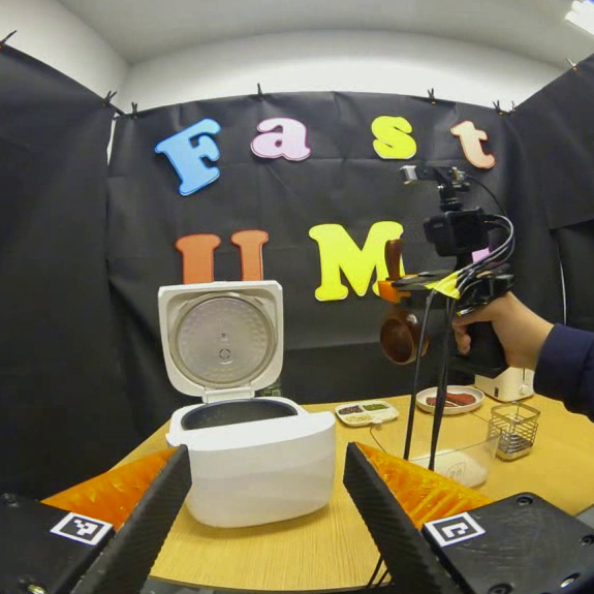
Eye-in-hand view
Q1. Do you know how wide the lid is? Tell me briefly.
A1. I'd estimate 21.7 cm.

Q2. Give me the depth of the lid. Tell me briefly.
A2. Approximately 56.9 cm.

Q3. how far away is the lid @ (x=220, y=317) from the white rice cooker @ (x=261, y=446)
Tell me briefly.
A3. Best guess: 29.4 cm.

